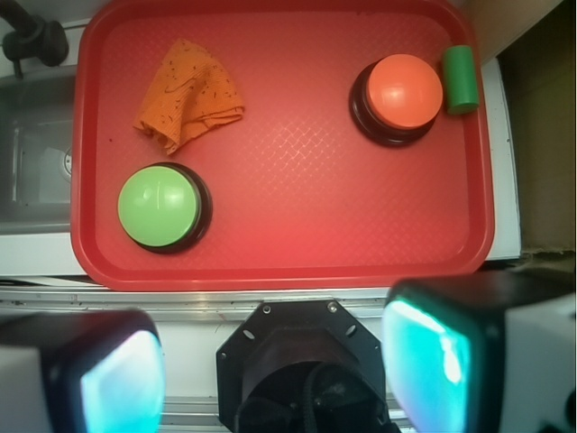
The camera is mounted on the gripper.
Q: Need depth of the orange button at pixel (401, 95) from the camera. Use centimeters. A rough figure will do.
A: 27
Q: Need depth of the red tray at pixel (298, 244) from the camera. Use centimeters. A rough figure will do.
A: 30
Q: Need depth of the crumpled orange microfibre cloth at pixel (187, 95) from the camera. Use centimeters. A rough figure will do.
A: 27
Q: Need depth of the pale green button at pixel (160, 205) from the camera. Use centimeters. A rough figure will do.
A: 26
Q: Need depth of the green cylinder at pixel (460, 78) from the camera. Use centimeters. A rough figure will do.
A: 28
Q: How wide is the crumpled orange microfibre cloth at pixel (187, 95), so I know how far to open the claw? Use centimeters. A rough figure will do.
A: 10
